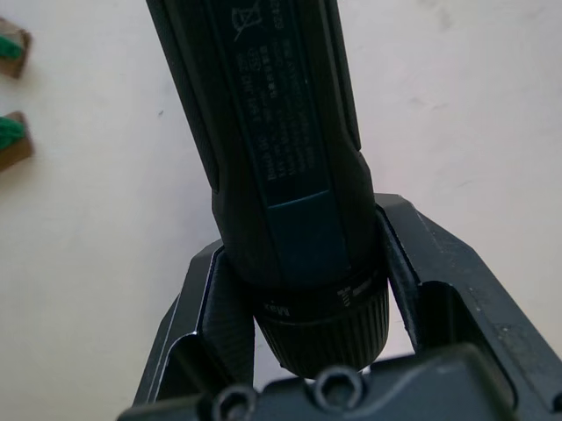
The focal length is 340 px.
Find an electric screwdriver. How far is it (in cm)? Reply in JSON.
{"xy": [260, 70], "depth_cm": 5.6}
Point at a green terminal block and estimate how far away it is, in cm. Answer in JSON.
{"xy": [12, 131], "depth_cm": 15.8}
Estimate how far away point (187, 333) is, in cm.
6.1
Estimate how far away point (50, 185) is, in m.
0.159
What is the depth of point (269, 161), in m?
0.060
